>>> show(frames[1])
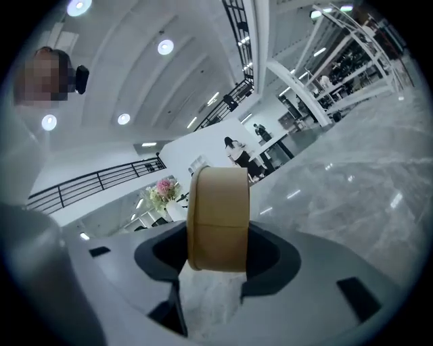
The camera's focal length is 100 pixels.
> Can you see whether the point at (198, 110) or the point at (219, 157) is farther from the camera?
point at (198, 110)
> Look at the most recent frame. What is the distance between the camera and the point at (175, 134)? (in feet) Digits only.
23.7
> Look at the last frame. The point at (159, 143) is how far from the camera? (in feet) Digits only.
19.5
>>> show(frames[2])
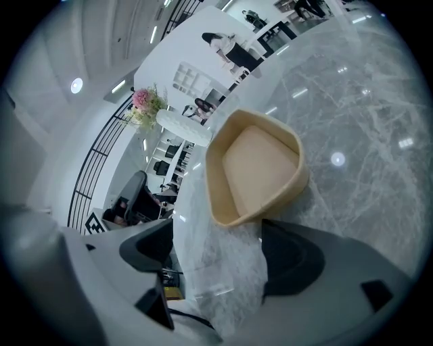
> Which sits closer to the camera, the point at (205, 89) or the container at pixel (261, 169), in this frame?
container at pixel (261, 169)
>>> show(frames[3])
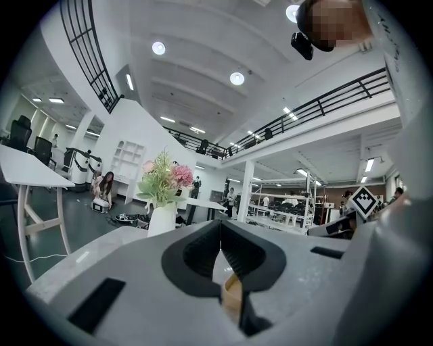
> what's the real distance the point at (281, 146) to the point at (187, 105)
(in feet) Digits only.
19.5
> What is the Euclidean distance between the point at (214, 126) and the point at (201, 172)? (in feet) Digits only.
12.2
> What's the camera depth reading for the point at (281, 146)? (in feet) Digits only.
8.4
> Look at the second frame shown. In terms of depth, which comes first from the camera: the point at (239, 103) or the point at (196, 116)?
point at (239, 103)
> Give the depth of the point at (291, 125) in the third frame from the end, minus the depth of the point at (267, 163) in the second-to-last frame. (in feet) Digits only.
13.8
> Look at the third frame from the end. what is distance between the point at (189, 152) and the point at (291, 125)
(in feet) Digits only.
17.3
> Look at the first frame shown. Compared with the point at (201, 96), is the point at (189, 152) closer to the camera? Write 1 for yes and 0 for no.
1
